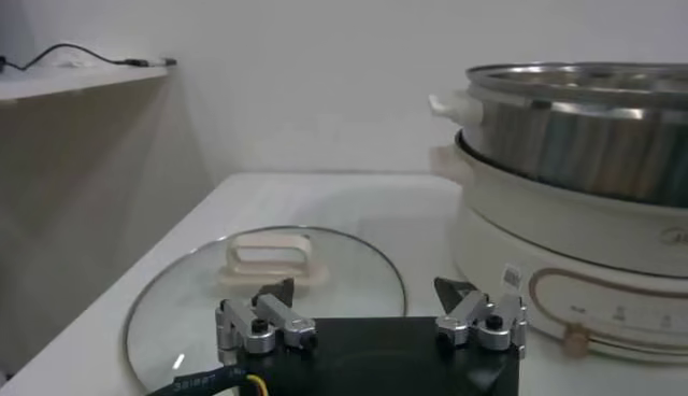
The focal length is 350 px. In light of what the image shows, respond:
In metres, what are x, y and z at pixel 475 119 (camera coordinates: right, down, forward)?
(0.117, -0.074, 0.322)

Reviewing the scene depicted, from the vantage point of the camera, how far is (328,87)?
659 mm

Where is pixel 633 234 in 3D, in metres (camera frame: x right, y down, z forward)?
(0.204, 0.023, 0.249)

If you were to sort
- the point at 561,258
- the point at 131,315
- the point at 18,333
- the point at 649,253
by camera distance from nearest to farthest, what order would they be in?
1. the point at 649,253
2. the point at 561,258
3. the point at 131,315
4. the point at 18,333

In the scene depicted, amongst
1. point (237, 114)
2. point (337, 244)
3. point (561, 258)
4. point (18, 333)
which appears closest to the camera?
point (561, 258)

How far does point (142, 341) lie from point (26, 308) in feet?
2.976

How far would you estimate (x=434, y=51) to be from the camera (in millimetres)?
621

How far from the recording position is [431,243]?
1.573 ft

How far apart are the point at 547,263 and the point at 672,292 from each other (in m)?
0.080

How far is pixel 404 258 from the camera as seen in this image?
44.8cm

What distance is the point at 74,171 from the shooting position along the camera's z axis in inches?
29.69

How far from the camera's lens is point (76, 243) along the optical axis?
0.832 metres

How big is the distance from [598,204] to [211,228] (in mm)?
470

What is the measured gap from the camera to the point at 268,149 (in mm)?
715

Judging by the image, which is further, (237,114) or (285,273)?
(237,114)

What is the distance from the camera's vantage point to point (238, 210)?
57.5cm

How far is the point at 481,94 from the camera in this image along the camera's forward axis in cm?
31.8

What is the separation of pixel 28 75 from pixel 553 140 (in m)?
0.653

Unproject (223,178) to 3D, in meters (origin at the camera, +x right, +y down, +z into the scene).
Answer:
(-0.262, -0.049, 0.744)

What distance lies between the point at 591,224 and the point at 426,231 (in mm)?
257

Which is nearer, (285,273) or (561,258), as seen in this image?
(561,258)

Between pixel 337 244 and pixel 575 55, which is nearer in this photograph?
pixel 337 244

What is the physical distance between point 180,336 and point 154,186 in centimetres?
52.7
